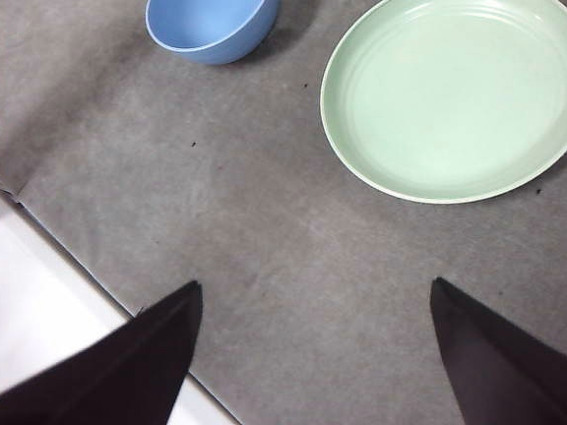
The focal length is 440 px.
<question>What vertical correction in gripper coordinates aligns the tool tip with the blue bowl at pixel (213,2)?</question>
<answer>Up 0.085 m</answer>
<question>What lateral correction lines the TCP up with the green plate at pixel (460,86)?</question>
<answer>Right 0.117 m</answer>
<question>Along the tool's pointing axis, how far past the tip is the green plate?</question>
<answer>0.262 m</answer>
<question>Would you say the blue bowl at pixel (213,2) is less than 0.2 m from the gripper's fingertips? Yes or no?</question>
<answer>No</answer>
